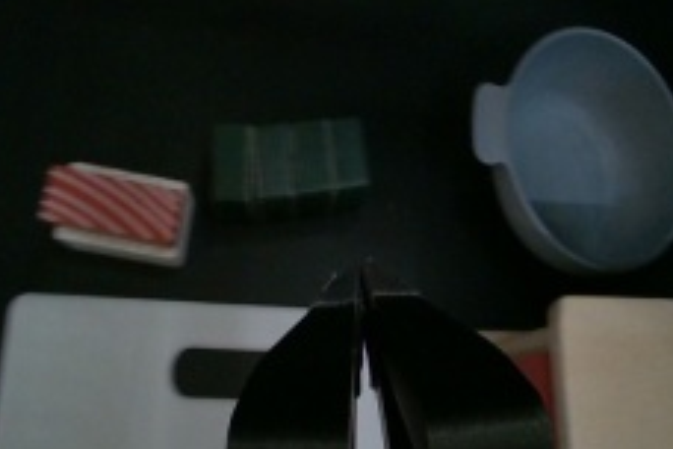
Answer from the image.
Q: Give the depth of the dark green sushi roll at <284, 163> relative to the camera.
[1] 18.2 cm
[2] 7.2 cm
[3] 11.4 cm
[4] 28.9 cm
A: 4
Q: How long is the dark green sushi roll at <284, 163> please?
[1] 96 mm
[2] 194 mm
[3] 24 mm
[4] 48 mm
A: 1
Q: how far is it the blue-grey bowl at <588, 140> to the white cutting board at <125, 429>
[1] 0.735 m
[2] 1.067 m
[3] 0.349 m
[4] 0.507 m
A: 3
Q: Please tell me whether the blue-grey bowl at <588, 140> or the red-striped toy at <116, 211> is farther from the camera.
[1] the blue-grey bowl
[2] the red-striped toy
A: 1
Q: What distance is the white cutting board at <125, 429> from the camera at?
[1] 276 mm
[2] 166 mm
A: 1
